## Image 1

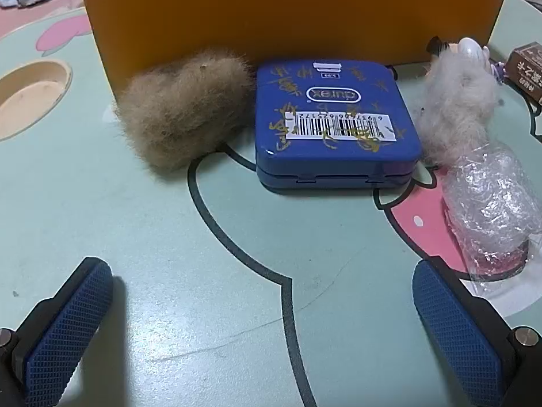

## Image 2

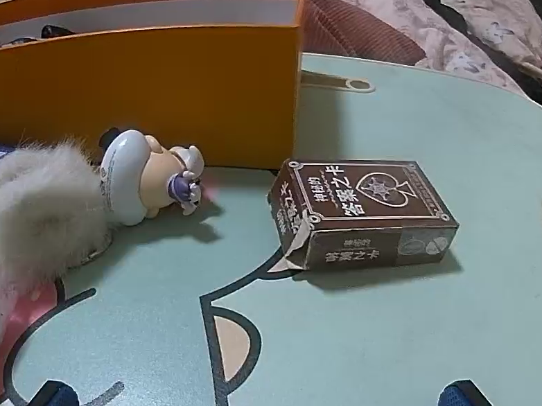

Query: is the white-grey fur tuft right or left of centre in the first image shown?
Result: right
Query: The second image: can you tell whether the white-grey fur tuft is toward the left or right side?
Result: left
